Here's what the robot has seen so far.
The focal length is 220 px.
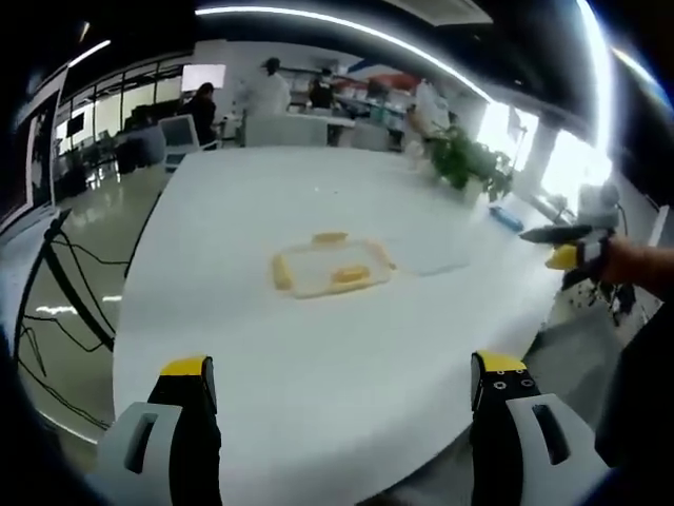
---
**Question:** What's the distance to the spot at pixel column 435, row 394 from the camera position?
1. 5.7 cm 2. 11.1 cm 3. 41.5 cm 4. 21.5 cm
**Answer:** 4

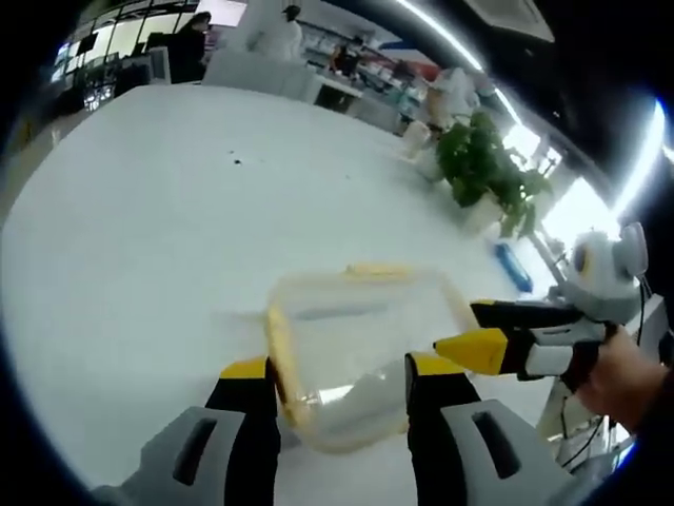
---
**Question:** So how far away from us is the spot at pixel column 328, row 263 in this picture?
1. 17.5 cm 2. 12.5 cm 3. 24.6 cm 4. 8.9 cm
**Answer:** 3

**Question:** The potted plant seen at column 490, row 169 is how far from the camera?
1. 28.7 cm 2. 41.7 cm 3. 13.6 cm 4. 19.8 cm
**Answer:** 2

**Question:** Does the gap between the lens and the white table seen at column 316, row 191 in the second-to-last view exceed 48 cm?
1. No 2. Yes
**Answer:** 2

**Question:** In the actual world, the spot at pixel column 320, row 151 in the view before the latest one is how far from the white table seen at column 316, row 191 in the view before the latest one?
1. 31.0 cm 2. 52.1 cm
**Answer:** 2

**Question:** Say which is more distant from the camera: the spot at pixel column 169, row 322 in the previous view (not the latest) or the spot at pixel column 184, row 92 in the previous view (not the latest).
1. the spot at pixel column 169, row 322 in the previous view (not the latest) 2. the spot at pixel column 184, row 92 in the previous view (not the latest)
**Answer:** 2

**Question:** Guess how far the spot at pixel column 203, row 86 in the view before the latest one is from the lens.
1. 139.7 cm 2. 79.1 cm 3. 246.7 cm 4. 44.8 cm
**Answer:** 1

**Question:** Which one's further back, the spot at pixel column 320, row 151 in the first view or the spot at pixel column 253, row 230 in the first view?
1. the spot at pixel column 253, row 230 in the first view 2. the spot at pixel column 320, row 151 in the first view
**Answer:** 2

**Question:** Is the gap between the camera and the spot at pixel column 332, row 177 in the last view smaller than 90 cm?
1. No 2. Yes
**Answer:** 2

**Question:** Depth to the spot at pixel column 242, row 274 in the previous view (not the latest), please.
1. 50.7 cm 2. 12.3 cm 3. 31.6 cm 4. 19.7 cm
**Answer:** 3

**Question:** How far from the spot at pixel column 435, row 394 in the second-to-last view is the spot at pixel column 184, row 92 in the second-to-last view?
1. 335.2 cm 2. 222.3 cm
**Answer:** 1

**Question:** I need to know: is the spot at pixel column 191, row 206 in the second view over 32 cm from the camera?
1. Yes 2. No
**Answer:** 2

